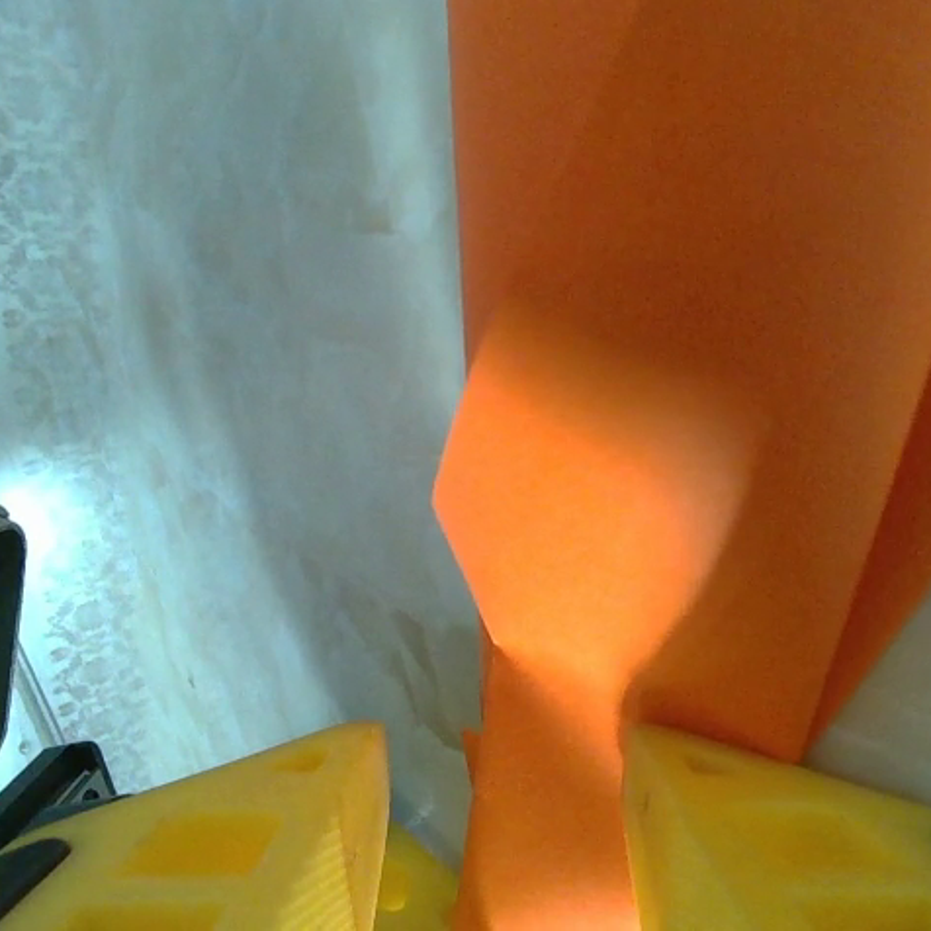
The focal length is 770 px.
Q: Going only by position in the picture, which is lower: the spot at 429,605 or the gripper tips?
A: the gripper tips
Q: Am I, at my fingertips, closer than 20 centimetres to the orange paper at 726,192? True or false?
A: true
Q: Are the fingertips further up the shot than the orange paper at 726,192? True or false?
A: false
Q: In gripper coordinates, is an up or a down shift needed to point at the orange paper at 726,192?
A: up
